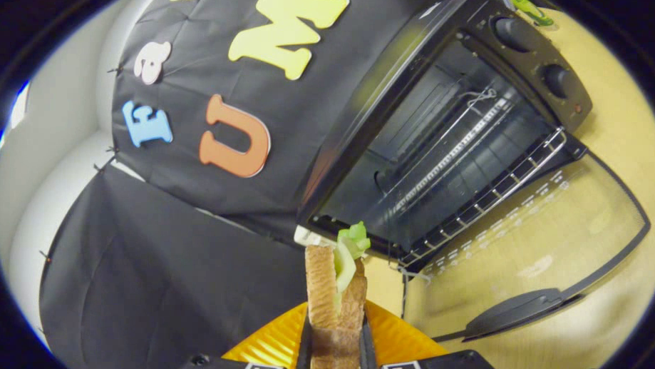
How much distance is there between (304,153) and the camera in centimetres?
73.5

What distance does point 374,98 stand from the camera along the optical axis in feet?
0.522

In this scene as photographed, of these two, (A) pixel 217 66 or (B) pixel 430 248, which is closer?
(B) pixel 430 248

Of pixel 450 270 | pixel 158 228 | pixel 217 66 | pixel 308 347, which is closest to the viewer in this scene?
pixel 308 347

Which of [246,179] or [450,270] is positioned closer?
[450,270]

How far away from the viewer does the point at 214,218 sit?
0.962 meters

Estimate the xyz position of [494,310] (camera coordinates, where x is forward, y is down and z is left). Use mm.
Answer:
(132, 117, -144)

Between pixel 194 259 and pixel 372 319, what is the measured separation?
0.929 m

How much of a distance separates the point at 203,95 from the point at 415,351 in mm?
957

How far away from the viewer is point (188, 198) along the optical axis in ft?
3.402

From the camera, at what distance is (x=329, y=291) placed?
10.5 cm

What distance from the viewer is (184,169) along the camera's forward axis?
0.957 m

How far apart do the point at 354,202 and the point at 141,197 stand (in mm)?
1178

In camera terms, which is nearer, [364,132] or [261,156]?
[364,132]

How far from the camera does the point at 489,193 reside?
0.191m

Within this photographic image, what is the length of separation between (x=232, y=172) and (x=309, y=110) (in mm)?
433

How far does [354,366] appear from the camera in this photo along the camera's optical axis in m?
0.081

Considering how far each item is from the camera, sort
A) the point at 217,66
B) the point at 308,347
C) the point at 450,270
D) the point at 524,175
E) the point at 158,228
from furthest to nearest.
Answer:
the point at 158,228, the point at 217,66, the point at 450,270, the point at 524,175, the point at 308,347

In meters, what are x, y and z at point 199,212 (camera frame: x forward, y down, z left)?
(0.960, 0.127, 0.594)

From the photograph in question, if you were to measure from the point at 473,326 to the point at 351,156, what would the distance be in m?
0.205

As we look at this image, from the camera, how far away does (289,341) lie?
0.267 feet

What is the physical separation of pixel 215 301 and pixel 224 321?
9.4 cm

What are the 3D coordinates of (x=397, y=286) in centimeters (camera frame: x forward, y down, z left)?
(28.9, 16.2, -9.9)
